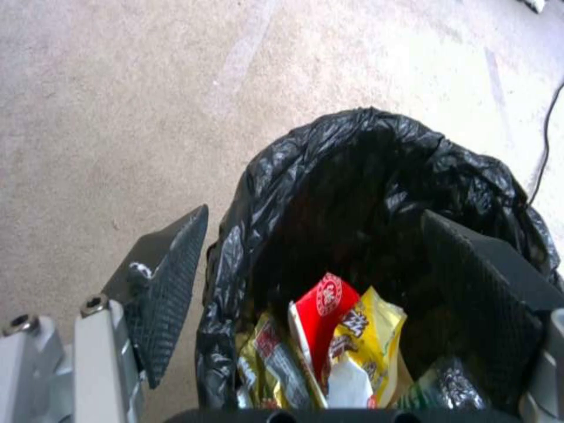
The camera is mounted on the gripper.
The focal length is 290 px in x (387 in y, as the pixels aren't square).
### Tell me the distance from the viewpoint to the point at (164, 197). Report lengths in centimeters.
Approx. 41.6 centimeters.

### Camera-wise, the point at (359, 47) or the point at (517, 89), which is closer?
The point at (359, 47).

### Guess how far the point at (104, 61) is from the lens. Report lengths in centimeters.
Approx. 48.3 centimeters.

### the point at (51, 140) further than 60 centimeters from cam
No.

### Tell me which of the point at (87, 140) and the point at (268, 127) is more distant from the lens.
The point at (268, 127).

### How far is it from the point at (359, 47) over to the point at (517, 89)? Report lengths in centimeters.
Approx. 62.1 centimeters.

